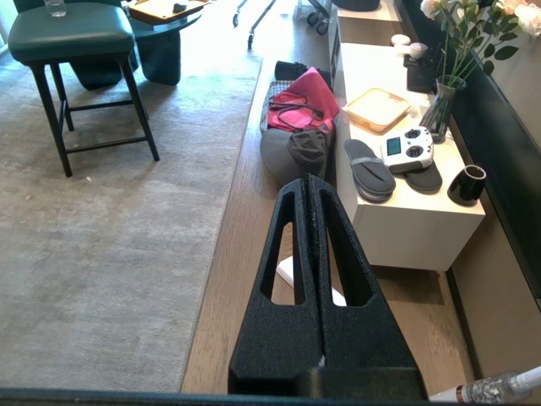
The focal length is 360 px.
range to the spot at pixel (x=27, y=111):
2.02 metres.
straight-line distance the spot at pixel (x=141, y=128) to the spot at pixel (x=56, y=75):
0.45 metres.
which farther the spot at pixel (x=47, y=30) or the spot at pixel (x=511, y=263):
The spot at pixel (x=47, y=30).
